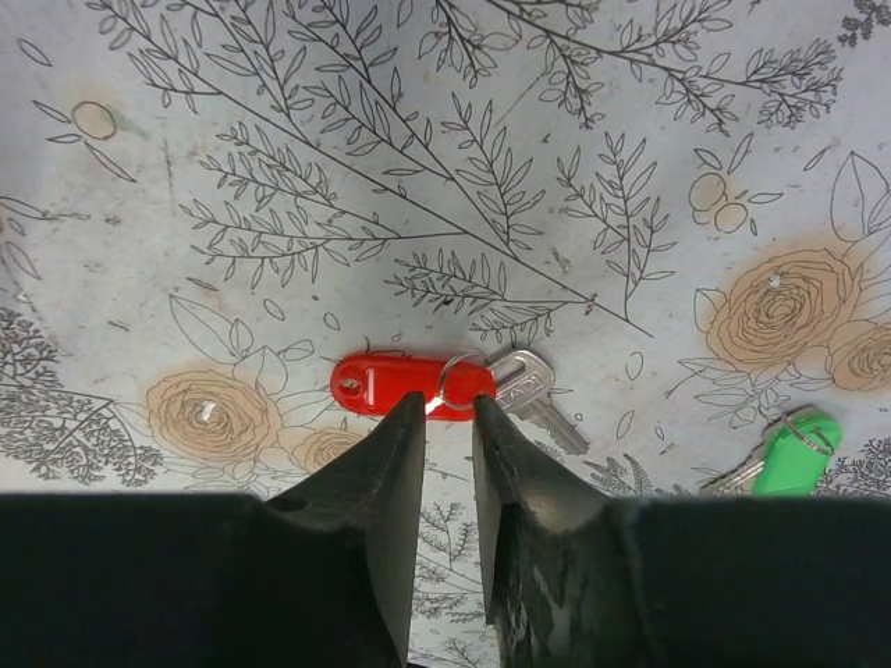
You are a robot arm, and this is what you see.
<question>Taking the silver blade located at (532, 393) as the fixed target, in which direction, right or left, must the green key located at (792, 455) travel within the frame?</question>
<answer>left</answer>
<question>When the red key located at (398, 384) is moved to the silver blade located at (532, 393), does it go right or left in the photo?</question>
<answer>right</answer>
